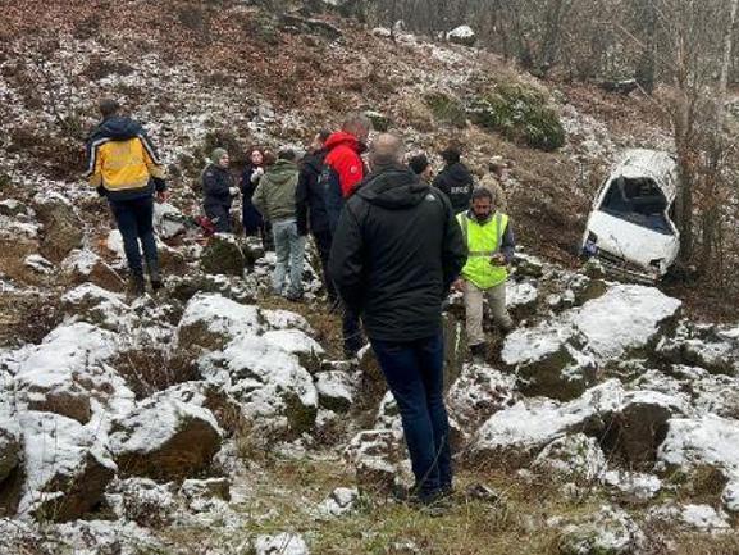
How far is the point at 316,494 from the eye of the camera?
15.6ft

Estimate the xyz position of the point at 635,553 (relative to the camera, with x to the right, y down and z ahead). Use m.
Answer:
(1.38, 1.43, 3.99)

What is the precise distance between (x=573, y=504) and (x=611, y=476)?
586mm

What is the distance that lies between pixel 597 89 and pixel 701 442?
76.8 ft

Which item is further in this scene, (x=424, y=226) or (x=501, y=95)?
(x=501, y=95)

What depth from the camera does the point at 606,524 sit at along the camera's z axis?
13.4ft

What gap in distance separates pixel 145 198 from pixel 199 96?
963 cm

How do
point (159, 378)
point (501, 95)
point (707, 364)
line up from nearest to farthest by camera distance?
1. point (159, 378)
2. point (707, 364)
3. point (501, 95)

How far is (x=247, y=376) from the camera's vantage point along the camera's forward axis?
5.89 m

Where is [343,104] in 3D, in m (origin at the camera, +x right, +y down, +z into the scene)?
(-0.59, -4.05, 18.29)

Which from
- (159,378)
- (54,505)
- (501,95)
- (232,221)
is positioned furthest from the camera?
(501,95)

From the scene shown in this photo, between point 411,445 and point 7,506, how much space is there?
2.03 meters

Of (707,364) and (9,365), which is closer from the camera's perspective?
(9,365)

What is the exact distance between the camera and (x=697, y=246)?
15183 millimetres

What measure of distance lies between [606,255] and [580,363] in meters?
6.78

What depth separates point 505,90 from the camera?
21773 mm

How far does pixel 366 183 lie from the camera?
4276mm

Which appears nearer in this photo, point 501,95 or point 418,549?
point 418,549

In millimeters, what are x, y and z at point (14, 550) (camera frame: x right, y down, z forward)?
(-1529, 1178, 3445)

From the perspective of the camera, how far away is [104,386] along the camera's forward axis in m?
5.13

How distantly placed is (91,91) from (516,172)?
30.4ft

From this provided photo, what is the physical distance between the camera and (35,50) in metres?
16.3

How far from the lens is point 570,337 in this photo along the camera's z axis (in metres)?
7.31
